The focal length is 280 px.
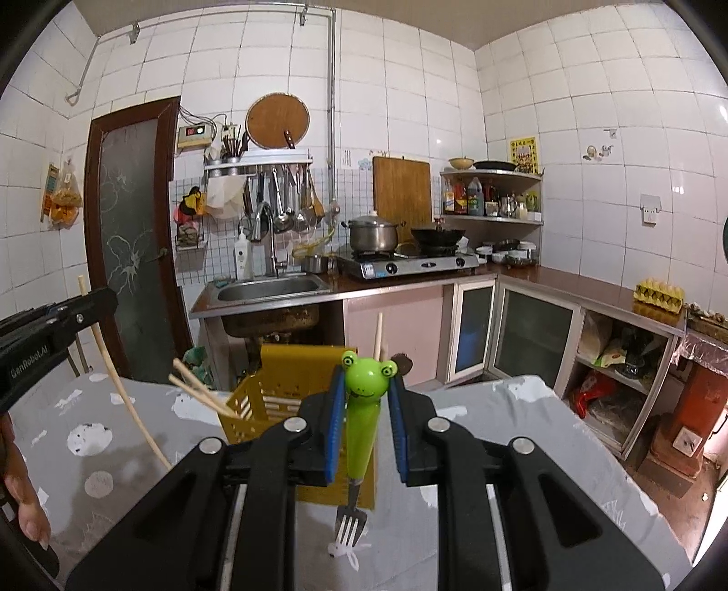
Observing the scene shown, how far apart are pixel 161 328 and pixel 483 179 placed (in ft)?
7.555

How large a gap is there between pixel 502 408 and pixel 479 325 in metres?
1.183

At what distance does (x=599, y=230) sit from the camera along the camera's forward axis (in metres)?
1.222

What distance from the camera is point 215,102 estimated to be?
44.13 inches

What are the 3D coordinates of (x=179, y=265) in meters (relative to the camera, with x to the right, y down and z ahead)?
(-1.022, -0.183, 1.294)

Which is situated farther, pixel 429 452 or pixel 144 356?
pixel 144 356

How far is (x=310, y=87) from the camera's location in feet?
4.299

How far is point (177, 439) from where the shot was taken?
1.029 ft

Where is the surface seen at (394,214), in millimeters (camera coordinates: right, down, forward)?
(187, -527, 1710)

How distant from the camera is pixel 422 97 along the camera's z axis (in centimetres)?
160.3

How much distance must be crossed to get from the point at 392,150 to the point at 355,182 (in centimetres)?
35.0

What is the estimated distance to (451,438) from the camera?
0.069 m

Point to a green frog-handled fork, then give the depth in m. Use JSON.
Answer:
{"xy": [362, 428], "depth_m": 0.109}

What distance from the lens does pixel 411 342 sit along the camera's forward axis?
138.7 centimetres

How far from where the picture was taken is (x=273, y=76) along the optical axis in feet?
3.938

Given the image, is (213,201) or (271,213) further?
(271,213)

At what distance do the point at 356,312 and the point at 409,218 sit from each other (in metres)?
0.874
